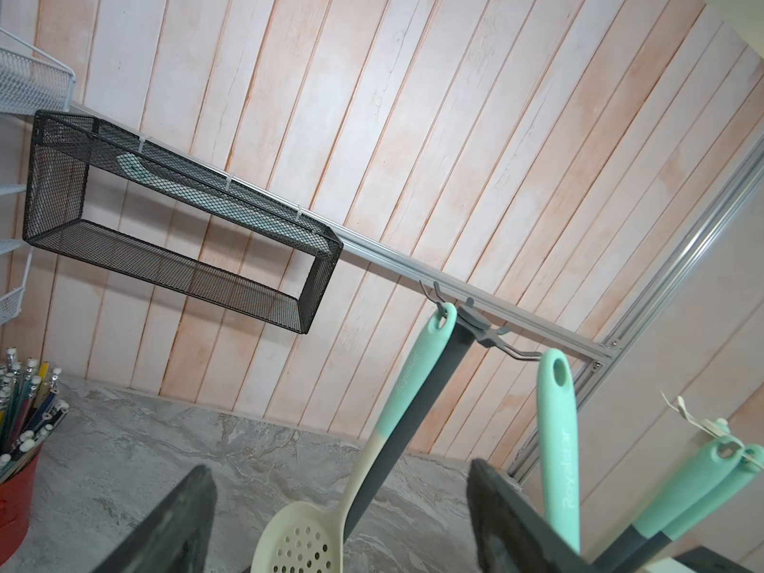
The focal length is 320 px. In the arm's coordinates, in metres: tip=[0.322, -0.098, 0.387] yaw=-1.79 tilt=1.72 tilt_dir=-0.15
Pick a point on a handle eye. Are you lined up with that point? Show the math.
Handle eye: at (561, 369)
Spot straight below the gripper: below the picture
Offset right in the picture ≈ 0.103 m
Offset up in the picture ≈ 0.066 m
Picture right, in the arm's axes = (cos(yaw), sin(yaw)) = (cos(-1.79), sin(-1.79)) = (-0.217, -0.976)
Picture up, in the arm's axes = (-sin(yaw), cos(yaw)) = (0.976, -0.217)
Move = offset right * picture right + offset up * picture up = 0.103 * (-0.217, -0.976) + 0.066 * (0.976, -0.217) = (0.042, -0.115) m
Target = tip + move = (0.322, -0.098) + (0.042, -0.115) = (0.364, -0.213) m
Length of the move = sqrt(0.042^2 + (-0.115)^2) = 0.122 m
Lined up (within 0.02 m)? 0.122 >= 0.02, so no
